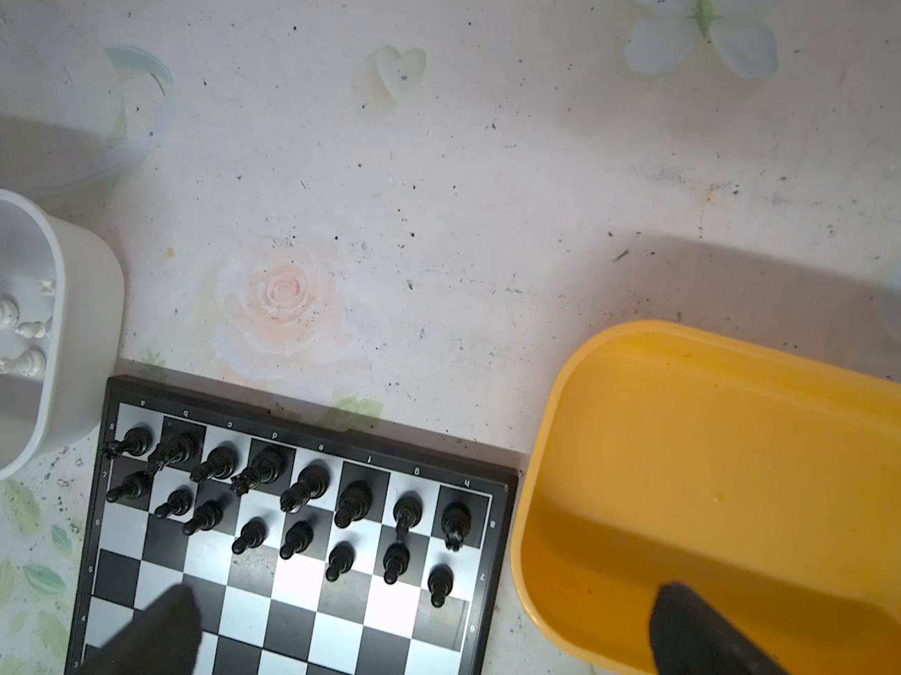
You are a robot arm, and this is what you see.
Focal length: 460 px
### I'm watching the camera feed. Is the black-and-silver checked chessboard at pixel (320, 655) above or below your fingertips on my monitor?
below

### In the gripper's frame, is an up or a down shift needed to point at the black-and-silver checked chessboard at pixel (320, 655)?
down

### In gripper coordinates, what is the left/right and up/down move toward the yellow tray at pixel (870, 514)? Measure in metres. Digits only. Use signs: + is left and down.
-0.264, +0.119

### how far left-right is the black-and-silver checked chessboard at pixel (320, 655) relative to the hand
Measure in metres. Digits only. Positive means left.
+0.066

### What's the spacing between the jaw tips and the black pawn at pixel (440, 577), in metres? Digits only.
0.209

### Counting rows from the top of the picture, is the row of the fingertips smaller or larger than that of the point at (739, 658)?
smaller

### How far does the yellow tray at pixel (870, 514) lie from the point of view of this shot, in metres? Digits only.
0.274

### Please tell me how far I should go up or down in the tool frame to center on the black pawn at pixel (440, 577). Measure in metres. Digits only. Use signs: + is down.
+0.161

